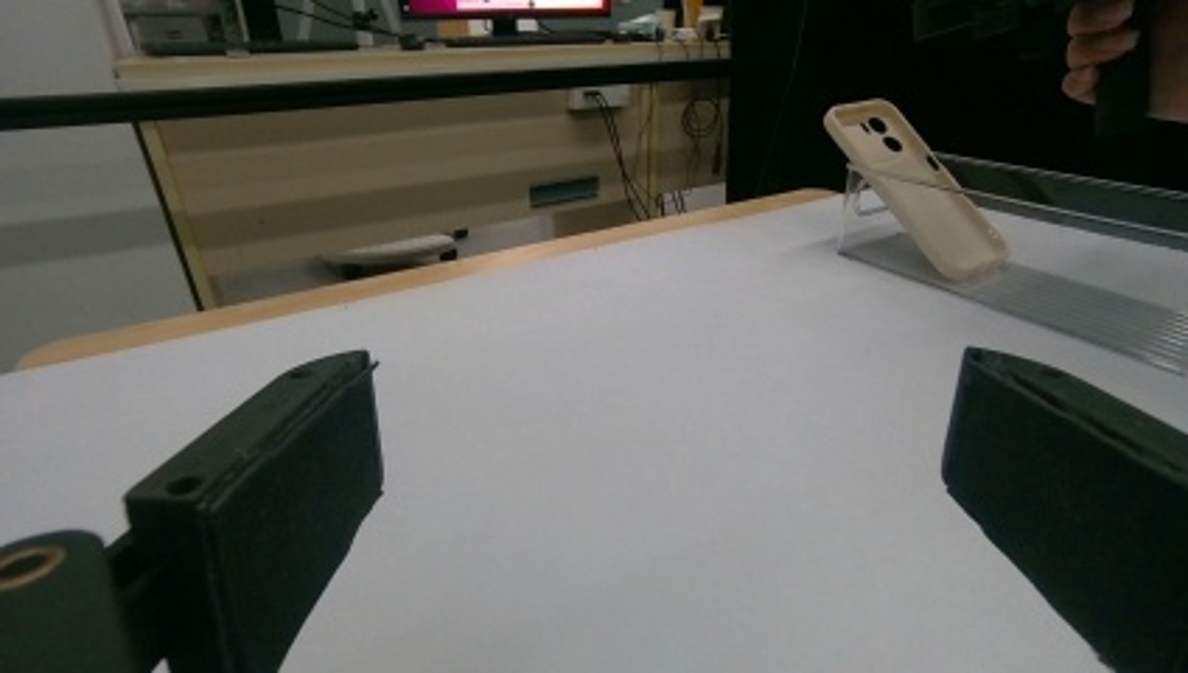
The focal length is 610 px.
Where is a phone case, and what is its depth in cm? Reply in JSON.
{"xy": [951, 231], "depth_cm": 45.9}
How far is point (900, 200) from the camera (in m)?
0.458
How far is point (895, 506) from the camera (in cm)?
24.0
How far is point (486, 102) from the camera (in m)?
1.453
